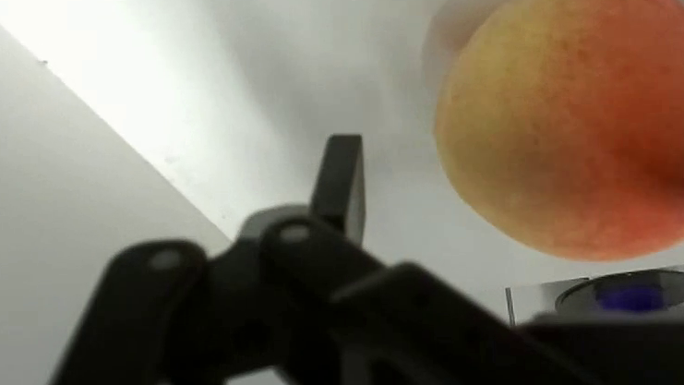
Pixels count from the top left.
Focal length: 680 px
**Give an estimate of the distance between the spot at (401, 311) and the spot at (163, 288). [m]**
Close to 0.036 m.

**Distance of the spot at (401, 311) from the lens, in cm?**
Somewhere near 8.7 cm.

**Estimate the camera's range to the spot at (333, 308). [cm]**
It's 9.4 cm away.

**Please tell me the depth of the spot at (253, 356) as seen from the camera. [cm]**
The camera is 11.1 cm from the spot at (253, 356).

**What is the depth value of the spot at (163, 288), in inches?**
Its depth is about 4.0 in.

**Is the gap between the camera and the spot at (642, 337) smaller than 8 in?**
Yes.

